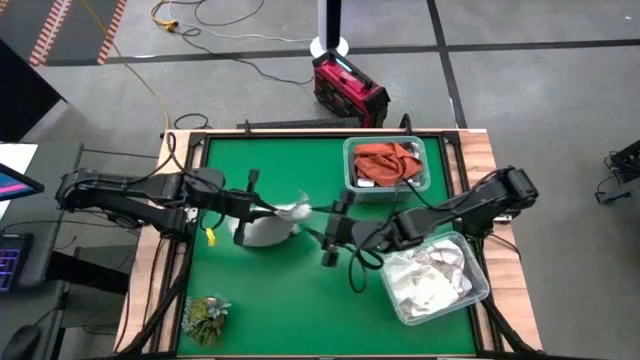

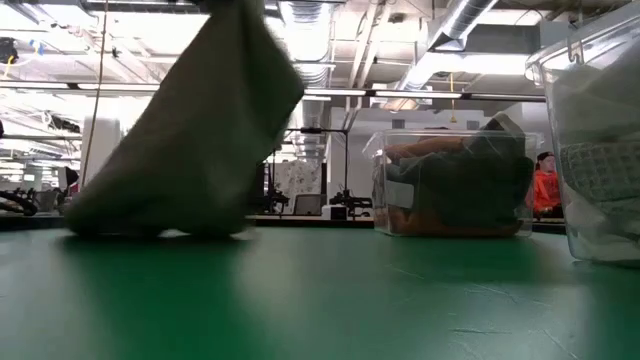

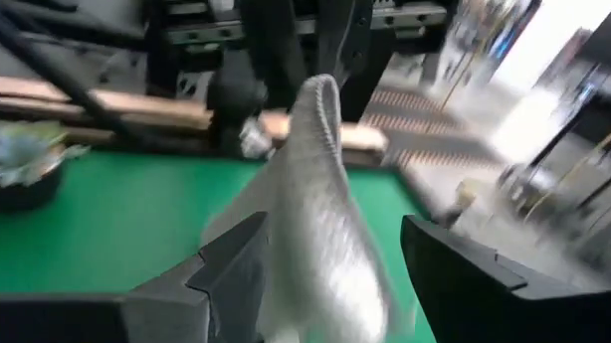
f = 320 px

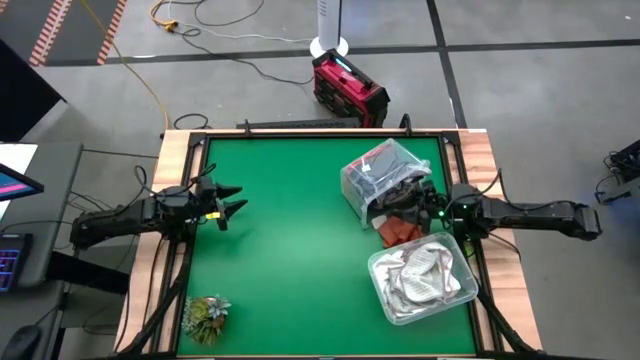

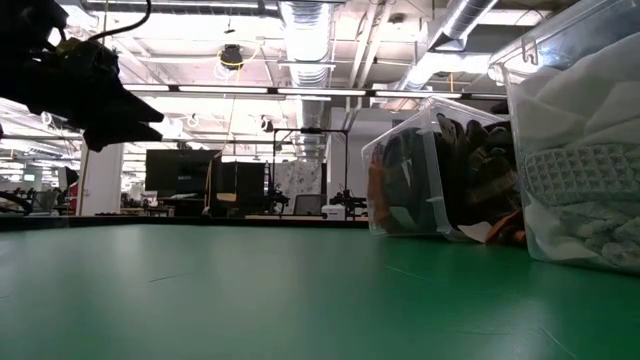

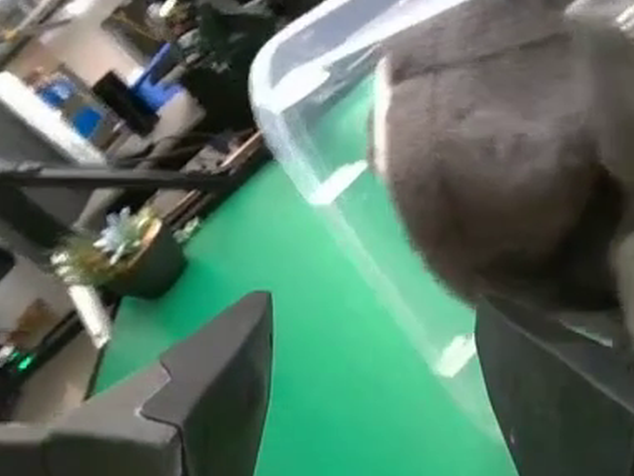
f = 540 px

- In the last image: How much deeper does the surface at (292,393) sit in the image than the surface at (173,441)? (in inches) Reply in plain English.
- Something like 11.6in.
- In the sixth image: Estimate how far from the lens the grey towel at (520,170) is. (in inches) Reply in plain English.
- Estimated at 4.6in.
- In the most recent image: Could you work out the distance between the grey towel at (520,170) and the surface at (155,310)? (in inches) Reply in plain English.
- That's roughly 23.5in.
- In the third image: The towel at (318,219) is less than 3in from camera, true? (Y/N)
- N
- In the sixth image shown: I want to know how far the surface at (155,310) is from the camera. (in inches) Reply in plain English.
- Roughly 25.8in from the viewpoint.
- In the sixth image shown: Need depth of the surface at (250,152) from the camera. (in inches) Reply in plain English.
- Somewhere near 32.2in.
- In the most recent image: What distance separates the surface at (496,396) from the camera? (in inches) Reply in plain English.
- The surface at (496,396) sits about 4.0in away.
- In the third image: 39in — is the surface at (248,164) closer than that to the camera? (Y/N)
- Y
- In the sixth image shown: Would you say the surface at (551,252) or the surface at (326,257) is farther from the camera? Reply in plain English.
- The farther one is the surface at (326,257).
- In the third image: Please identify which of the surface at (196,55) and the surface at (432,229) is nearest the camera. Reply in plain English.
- Closer: the surface at (432,229)
